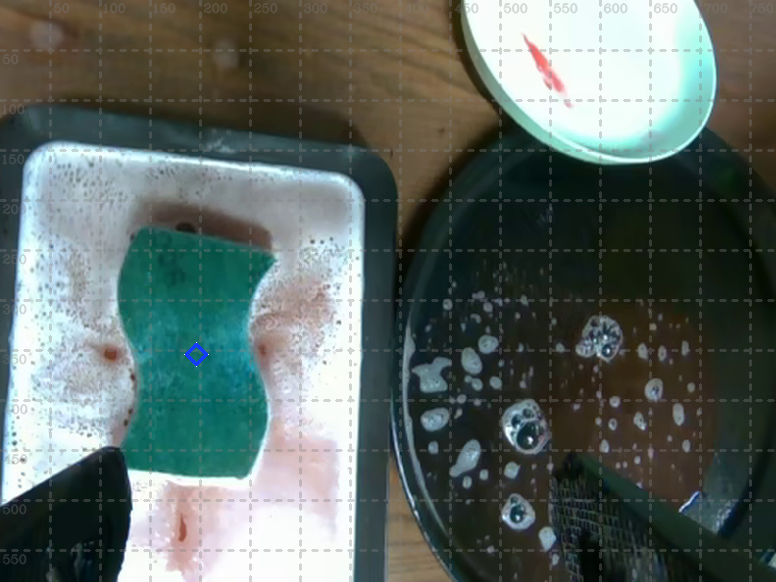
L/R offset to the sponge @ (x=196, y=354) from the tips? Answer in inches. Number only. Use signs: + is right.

-2.7

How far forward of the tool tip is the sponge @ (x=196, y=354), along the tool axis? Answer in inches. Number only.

5.6

